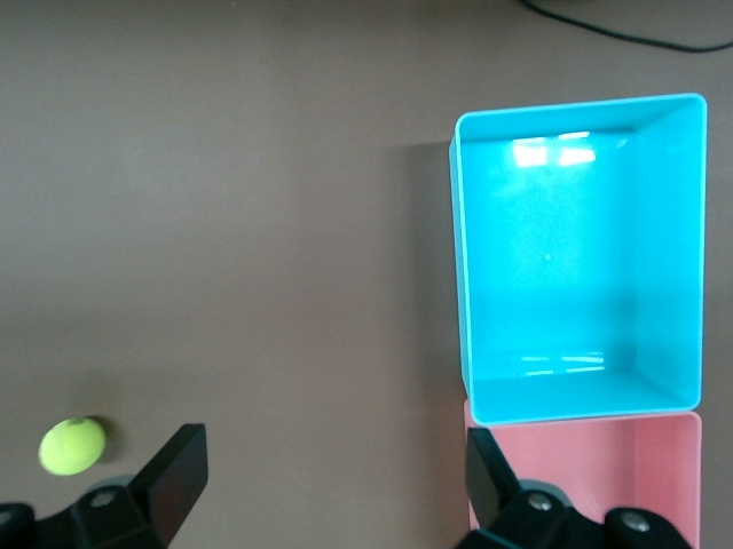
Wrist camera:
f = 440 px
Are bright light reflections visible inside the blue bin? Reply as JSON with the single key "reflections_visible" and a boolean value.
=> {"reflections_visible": true}
What's the z-distance of pixel (18, 446) from the camera? Round it. Spell it out.
=> twenty-three inches
How far is the pink rectangular plastic bin near (596, 451) from me, looking through this camera? Round it. Spell it out.
=> twenty-two inches
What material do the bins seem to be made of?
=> Smooth, shiny plastic
How far is it from pixel (239, 244) over to the pink rectangular plastic bin near (596, 451)? Round it. Spell it out.
=> twenty inches
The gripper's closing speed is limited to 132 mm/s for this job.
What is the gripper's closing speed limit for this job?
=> 132 mm/s
Quick one: depth of pixel (526, 103)? Round it. Spell it out.
=> twenty inches
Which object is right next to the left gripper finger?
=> The yellow-green ball
